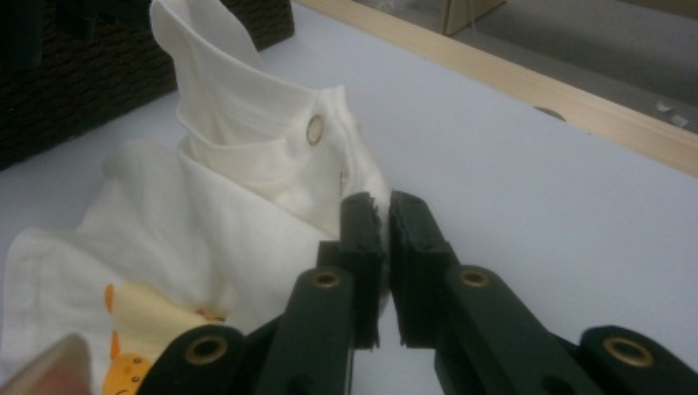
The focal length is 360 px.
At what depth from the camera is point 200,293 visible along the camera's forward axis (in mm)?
246

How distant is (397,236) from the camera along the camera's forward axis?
0.088 meters

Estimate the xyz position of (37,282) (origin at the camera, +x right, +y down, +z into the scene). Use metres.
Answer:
(-0.220, 0.060, 0.251)

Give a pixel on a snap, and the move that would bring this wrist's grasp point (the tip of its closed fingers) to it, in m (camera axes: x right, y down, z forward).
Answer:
(315, 130), offset (-0.023, -0.035, 0.038)

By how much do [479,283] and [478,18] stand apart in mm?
2287

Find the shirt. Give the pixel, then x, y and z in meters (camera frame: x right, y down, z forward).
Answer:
(231, 204), at (-0.048, 0.003, 0.148)

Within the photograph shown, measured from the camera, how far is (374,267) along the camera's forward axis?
0.252 feet

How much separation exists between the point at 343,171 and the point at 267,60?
374mm

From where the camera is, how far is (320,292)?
0.216ft

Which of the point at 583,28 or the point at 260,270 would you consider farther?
the point at 583,28

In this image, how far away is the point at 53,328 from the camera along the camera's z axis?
8.99 inches

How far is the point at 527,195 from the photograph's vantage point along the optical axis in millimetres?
297

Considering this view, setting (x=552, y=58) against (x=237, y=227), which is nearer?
(x=237, y=227)

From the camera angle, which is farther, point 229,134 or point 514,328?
point 229,134

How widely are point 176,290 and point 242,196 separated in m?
0.141

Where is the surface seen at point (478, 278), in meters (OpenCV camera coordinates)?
(0.026, 0.016, 0.071)

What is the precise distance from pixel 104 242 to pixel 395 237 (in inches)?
10.77

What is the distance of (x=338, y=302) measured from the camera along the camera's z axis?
0.063 meters

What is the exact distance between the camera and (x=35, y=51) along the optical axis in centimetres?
22.8
